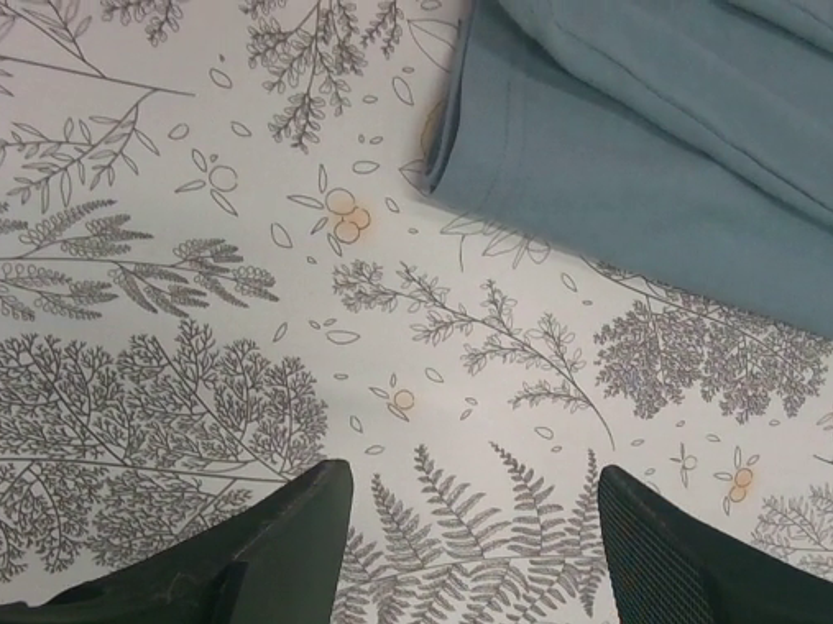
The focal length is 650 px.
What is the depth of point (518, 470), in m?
0.26
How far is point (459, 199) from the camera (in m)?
0.21
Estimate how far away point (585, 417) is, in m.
0.26
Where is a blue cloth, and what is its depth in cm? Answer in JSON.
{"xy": [679, 140], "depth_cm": 24.1}
